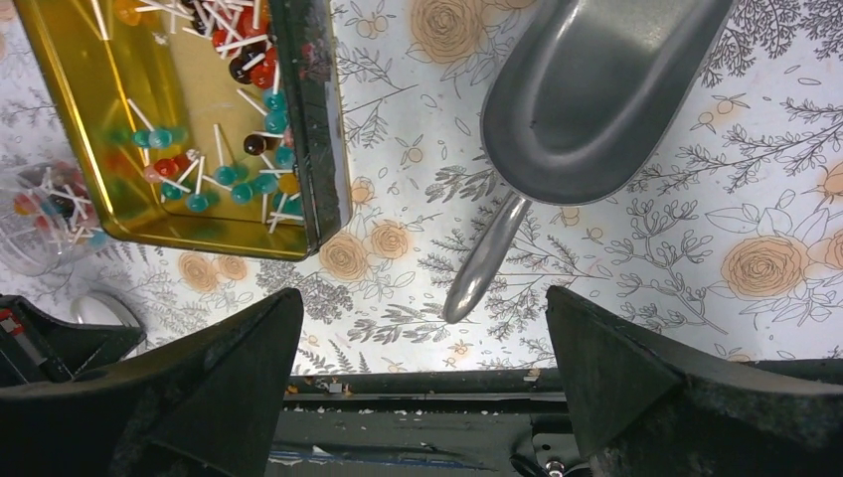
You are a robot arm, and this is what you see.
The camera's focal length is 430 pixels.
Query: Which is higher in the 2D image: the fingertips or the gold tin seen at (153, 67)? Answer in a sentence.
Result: The gold tin seen at (153, 67) is higher in the 2D image.
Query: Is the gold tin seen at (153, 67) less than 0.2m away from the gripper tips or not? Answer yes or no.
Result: no
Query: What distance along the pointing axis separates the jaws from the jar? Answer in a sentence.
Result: The forward offset of the jar from the gripper's fingertips along the approach axis is 0.158m.
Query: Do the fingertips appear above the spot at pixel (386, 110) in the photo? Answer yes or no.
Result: No.
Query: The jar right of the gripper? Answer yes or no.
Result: no
